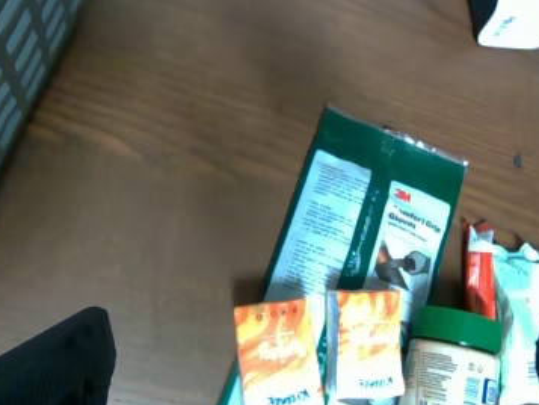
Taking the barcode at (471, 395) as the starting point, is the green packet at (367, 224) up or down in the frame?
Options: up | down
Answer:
up
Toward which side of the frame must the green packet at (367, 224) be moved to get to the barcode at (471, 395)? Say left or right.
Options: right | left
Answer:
right
